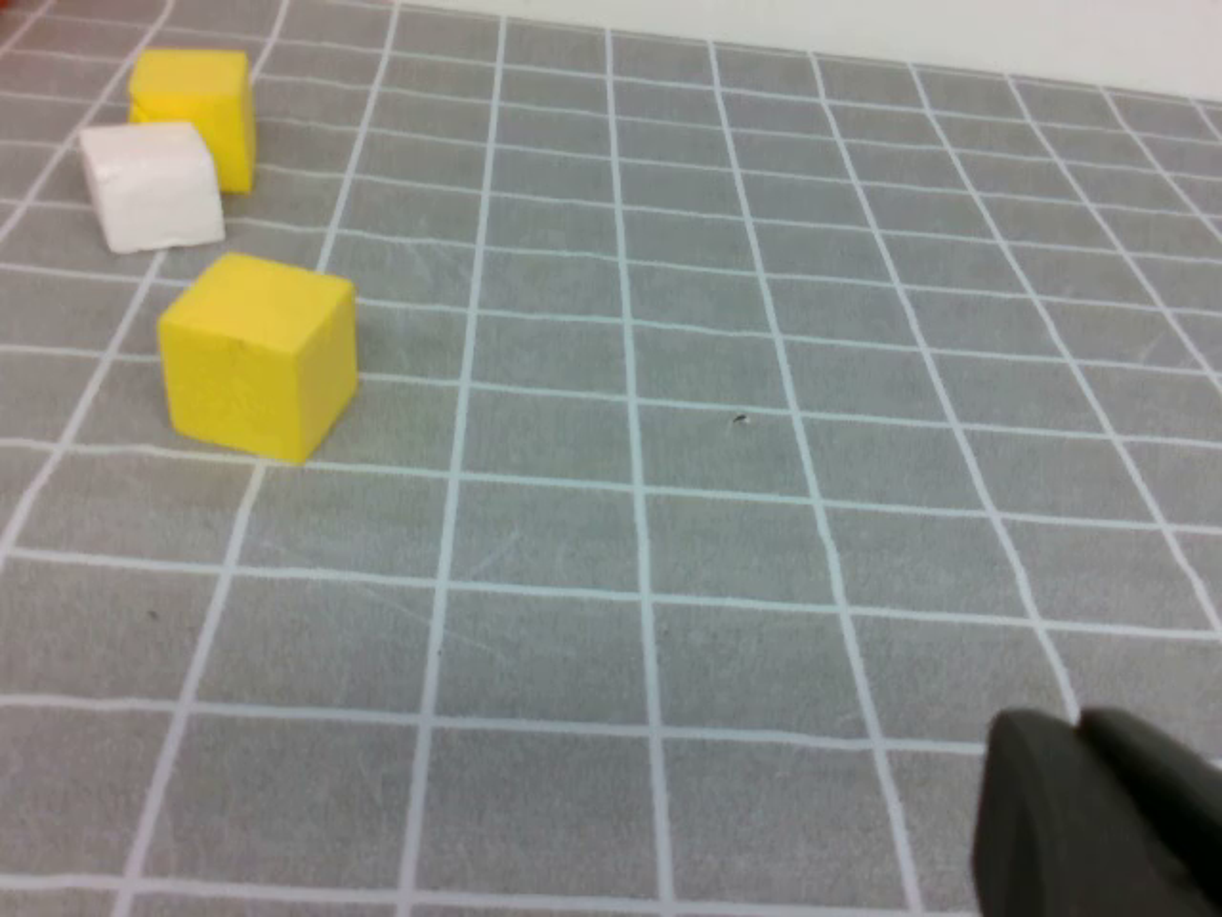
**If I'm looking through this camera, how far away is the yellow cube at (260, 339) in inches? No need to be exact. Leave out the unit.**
11

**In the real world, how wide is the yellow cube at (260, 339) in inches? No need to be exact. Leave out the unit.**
2

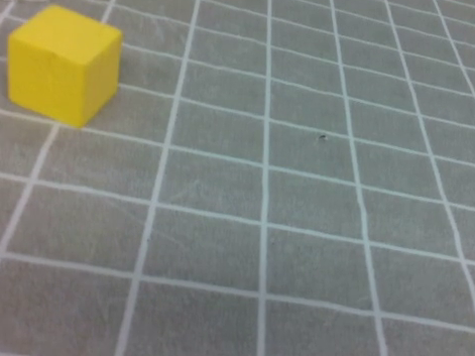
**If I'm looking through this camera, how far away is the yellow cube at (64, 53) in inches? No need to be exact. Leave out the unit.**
10

